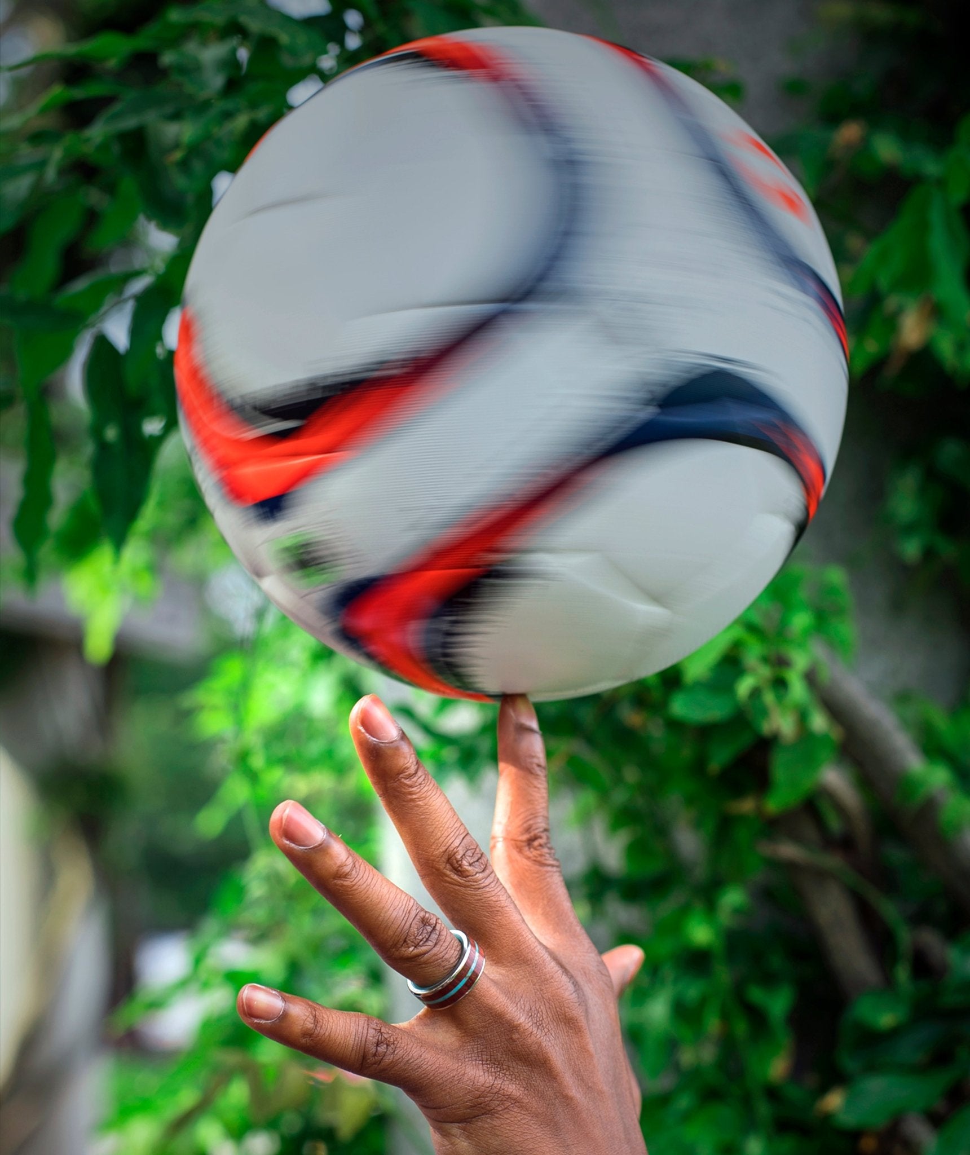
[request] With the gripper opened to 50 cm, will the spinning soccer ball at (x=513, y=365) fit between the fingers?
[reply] yep
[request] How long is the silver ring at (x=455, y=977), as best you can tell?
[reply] 2.5 cm
